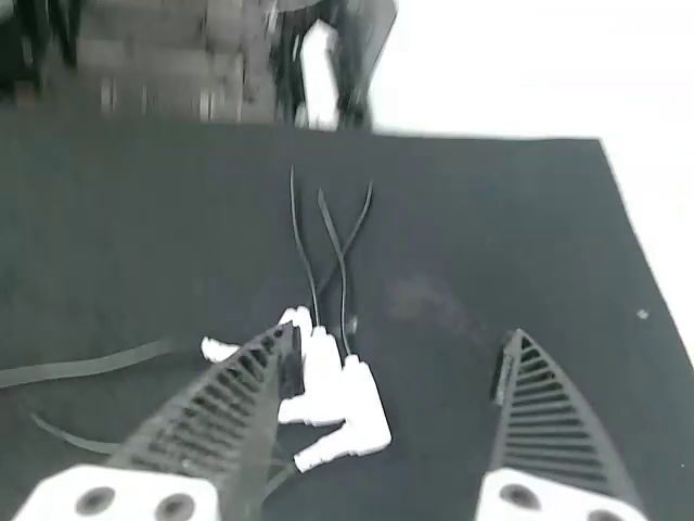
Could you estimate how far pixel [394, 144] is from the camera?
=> 409 mm from the camera.
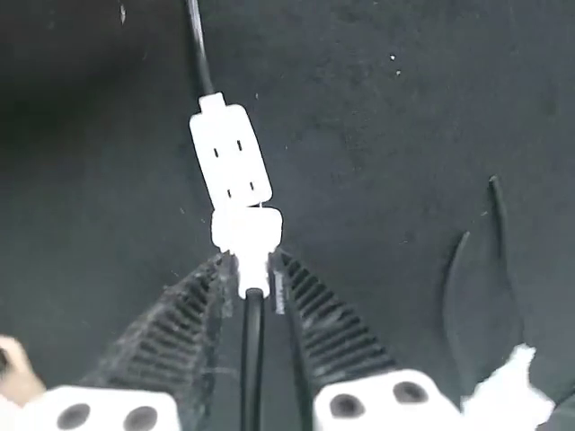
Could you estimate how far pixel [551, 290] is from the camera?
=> 306 mm from the camera.
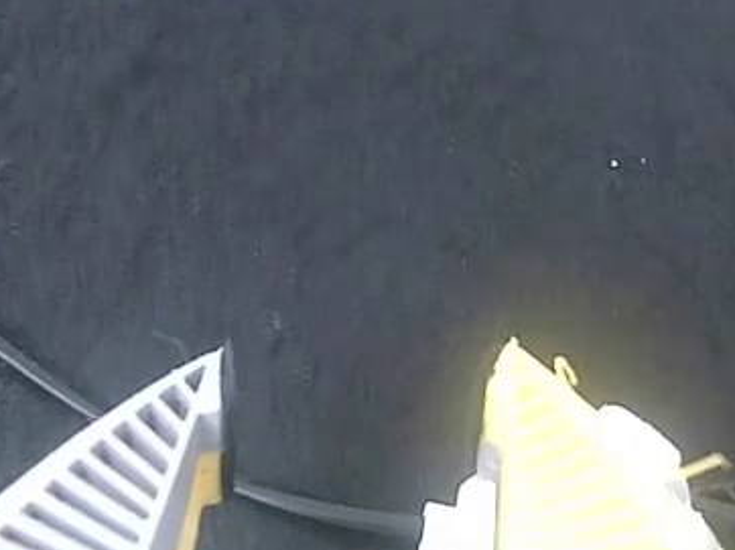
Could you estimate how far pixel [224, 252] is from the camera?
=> 224 mm from the camera.
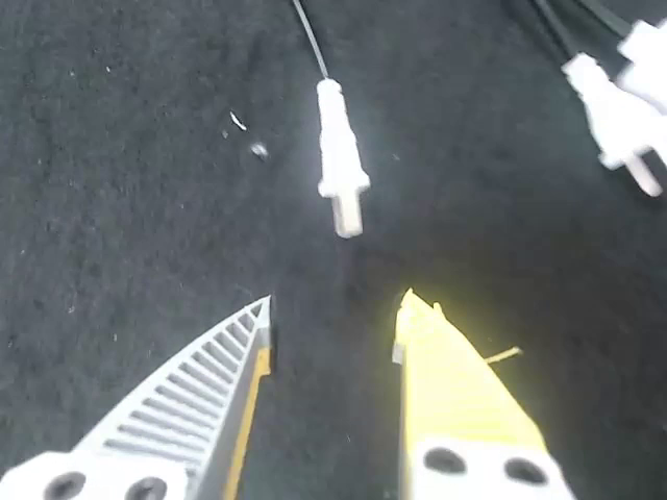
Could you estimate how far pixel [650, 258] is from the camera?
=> 167 mm from the camera.
